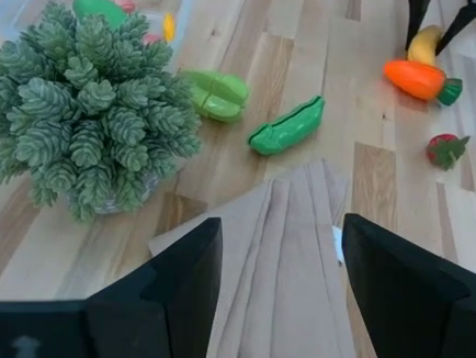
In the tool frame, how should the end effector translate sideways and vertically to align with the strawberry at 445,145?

right 193 millimetres / down 46 millimetres

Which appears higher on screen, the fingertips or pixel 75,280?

the fingertips

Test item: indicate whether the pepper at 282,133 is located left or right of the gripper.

right

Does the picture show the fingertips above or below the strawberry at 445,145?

below

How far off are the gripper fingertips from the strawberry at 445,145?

325 millimetres

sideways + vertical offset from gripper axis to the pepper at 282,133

right 22 millimetres / down 29 millimetres

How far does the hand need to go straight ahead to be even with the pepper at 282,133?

238 millimetres

